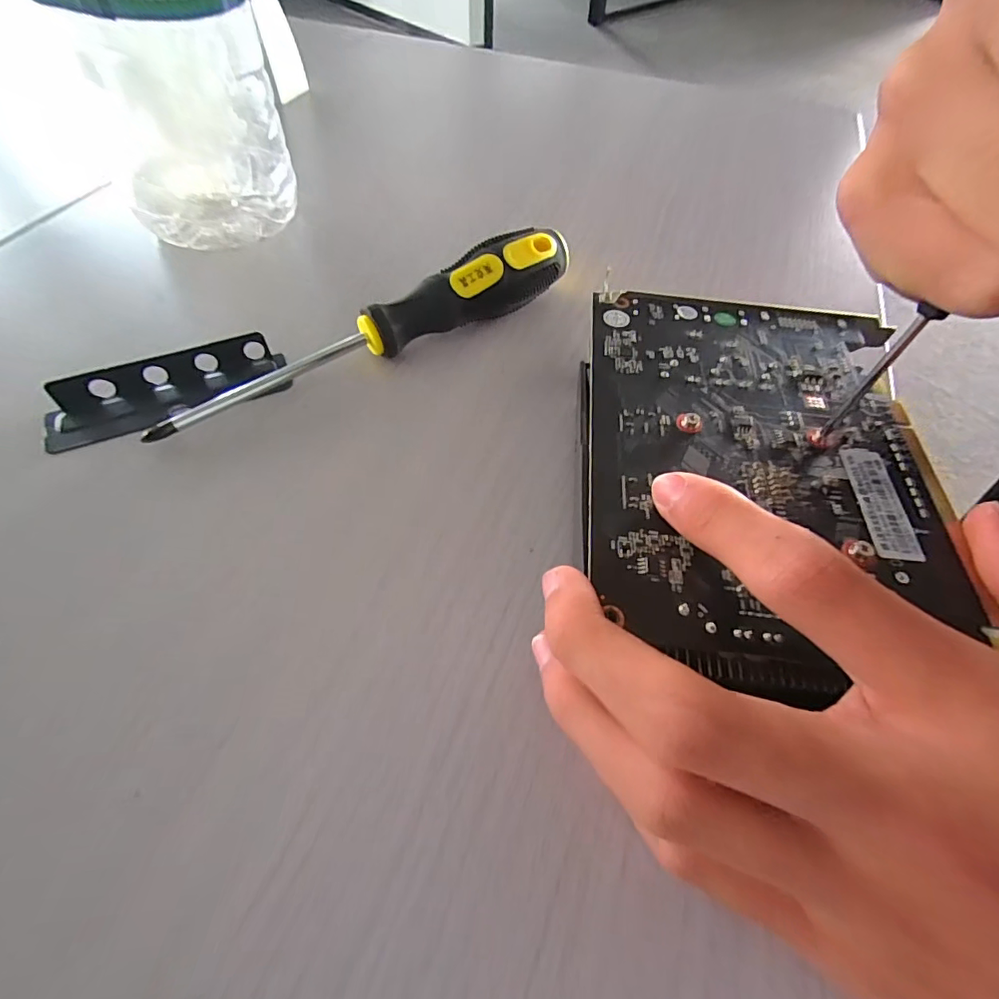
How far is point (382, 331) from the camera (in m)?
0.208
